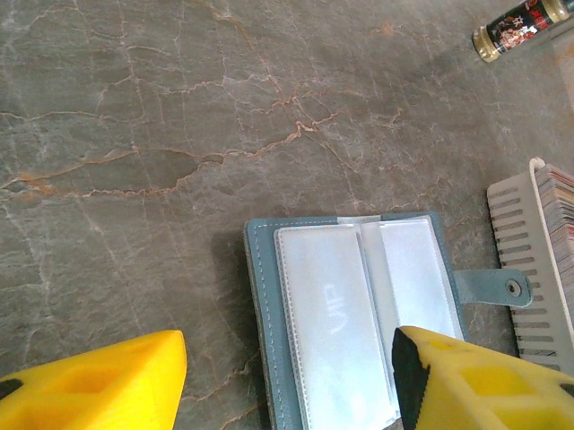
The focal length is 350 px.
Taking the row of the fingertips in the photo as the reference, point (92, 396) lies below it.
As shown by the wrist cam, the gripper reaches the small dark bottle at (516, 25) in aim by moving up.
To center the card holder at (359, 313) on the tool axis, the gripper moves 3 cm to the right and 4 cm down.
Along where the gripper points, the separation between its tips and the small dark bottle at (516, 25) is 35 cm.
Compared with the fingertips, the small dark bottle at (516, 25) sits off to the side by 24 cm to the right.
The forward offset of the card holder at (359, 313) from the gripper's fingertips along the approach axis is 6 cm.
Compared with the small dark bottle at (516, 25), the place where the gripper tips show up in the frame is lower.
